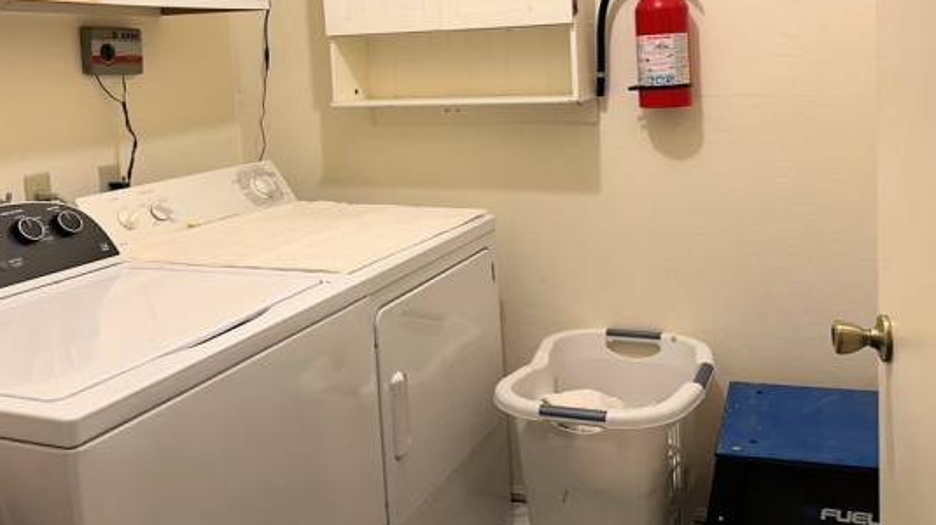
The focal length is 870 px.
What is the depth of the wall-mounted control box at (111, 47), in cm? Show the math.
Edge pixels: (80, 52), (144, 52)
Actual span ~ 17.2 cm
Span in pixels = 144 - 80 = 64 px
Depth = focal length * actual span / span in pixels = 870 * 17.2 / 64 = 233.8 cm
